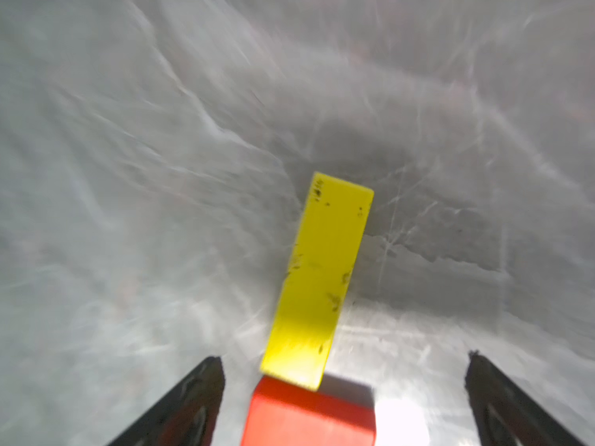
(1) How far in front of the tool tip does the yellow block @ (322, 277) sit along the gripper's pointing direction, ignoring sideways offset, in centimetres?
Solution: 3.7cm
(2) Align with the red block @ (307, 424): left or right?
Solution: Left
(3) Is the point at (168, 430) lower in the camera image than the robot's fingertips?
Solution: Yes
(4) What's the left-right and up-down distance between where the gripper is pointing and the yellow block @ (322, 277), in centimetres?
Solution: Left: 0.6cm, up: 1.2cm
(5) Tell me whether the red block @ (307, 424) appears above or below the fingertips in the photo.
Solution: Below
